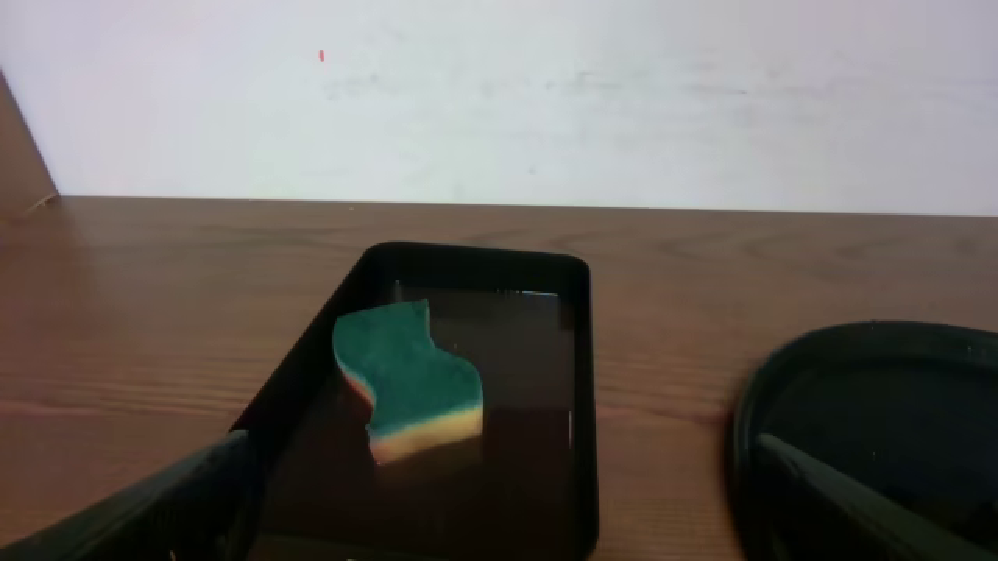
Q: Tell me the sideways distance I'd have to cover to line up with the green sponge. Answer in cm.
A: 5.1 cm to the left
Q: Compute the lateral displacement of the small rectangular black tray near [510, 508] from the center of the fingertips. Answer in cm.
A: 0.5 cm to the right
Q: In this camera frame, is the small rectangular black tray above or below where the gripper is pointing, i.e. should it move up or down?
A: down
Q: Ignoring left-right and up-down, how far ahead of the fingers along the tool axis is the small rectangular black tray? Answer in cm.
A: approximately 11.4 cm
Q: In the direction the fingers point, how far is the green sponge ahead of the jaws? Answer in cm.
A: approximately 17.7 cm
